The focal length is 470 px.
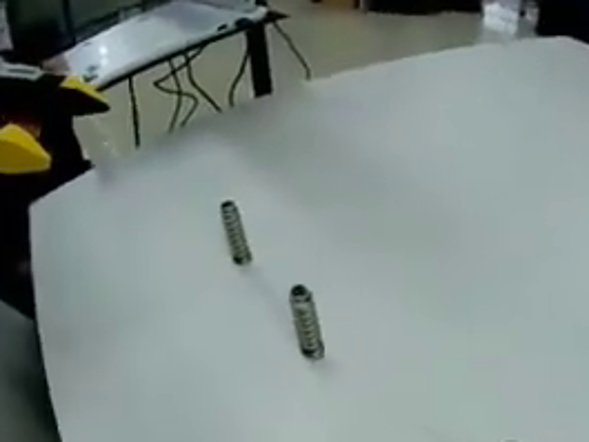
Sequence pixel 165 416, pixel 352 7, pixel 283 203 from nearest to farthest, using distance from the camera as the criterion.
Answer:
pixel 165 416 → pixel 283 203 → pixel 352 7

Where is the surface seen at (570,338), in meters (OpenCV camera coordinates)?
(0.195, 0.079, 0.285)

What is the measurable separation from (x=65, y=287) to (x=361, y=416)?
32.8cm

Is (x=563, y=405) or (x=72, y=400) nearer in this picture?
(x=563, y=405)

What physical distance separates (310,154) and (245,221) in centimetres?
13.6

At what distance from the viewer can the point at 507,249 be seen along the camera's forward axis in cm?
37.0

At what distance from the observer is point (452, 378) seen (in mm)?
278

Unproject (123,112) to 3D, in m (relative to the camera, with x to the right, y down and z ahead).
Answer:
(-1.235, -0.809, 3.156)

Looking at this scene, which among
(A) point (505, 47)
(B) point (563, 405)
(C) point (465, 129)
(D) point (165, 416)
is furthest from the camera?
(A) point (505, 47)

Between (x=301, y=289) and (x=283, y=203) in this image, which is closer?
(x=301, y=289)

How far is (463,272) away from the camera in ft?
1.173

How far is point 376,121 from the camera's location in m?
0.612

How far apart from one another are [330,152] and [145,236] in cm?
22.9

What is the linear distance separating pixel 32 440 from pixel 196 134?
46.7 centimetres

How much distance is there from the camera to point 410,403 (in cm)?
27.0

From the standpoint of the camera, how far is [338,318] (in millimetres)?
338

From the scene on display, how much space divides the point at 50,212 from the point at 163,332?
1.093 feet

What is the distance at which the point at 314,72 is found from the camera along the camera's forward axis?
3232 millimetres

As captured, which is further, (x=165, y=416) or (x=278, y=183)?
(x=278, y=183)

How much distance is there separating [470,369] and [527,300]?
8.3cm

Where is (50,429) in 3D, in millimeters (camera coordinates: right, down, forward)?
(-210, 150, 321)

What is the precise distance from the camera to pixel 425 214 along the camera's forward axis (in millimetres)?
426

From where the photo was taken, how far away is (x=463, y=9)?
470.5cm
